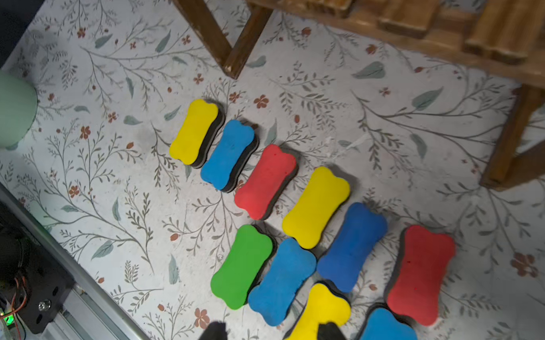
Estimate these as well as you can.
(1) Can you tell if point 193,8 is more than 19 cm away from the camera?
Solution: Yes
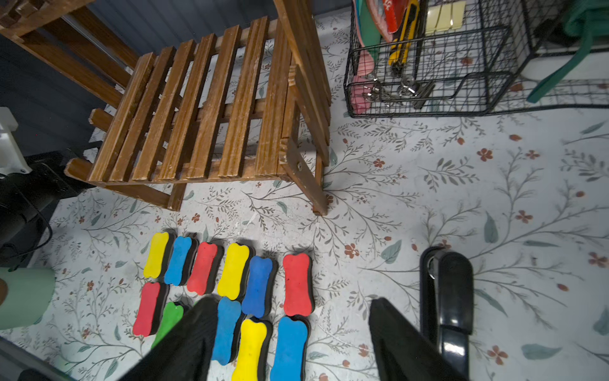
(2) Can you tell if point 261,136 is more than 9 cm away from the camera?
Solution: Yes
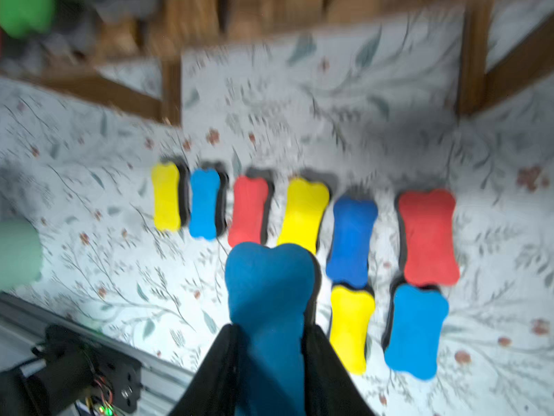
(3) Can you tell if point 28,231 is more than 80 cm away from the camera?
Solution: No
